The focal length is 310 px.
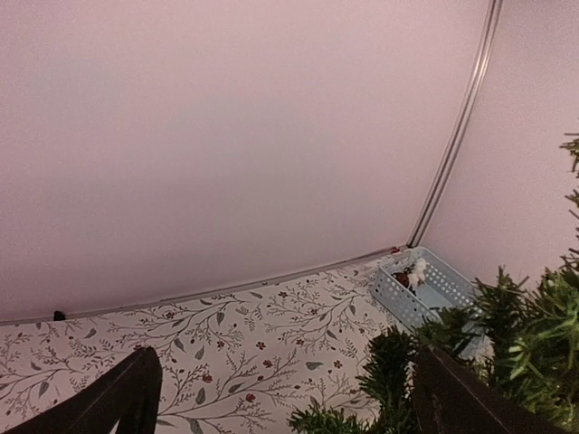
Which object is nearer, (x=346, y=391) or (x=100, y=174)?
(x=100, y=174)

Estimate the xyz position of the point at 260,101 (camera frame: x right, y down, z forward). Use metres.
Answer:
(-0.042, -0.178, 0.470)

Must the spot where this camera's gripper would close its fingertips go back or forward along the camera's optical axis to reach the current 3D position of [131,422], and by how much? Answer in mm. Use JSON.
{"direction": "back", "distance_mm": 19}

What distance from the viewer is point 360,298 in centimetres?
67.2

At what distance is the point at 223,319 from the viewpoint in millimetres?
544

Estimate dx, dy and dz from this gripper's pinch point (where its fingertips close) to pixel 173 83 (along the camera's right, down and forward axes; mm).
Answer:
(-159, -233, 292)

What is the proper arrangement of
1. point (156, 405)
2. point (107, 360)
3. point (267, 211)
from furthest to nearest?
point (267, 211)
point (107, 360)
point (156, 405)

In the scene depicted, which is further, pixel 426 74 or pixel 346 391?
pixel 426 74

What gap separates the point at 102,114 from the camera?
35.5 cm

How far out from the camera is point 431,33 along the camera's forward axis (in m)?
0.56

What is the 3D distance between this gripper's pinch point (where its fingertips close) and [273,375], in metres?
0.43

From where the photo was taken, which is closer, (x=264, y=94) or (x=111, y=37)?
(x=111, y=37)

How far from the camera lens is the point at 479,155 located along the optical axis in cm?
75.3

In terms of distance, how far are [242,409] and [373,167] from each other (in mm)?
561

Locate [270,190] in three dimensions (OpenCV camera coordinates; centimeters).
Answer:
(-2.9, -4.2, 57.1)

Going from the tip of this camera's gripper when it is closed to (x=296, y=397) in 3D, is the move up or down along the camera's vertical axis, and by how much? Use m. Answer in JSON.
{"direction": "down", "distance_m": 0.241}

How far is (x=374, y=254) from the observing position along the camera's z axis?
875mm

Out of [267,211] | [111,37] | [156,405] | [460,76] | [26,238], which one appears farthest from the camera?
[460,76]

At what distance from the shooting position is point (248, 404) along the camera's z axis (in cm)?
40.4

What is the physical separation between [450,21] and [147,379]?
0.84 m

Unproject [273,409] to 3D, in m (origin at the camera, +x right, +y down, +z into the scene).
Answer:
(-0.020, 0.298, 0.405)

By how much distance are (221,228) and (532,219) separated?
76.5 centimetres

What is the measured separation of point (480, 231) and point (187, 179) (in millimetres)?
784

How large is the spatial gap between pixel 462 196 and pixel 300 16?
688mm

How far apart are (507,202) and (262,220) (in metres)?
0.66

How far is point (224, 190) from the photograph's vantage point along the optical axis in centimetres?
52.2

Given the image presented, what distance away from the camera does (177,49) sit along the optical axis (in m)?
0.36
